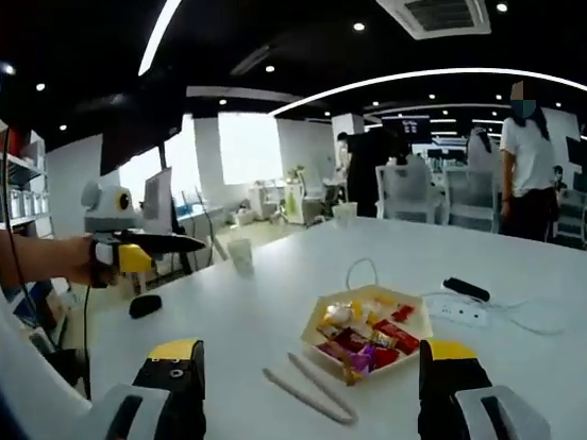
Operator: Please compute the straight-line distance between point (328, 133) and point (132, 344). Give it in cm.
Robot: 671
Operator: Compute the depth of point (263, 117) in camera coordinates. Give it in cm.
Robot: 520
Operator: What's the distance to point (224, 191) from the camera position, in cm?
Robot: 479
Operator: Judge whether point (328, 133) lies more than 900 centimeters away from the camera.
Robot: nope
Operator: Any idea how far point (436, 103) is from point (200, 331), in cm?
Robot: 599
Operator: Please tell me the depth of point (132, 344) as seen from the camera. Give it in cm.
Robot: 32
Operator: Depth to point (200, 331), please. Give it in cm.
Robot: 37
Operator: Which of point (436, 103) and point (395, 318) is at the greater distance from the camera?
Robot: point (436, 103)
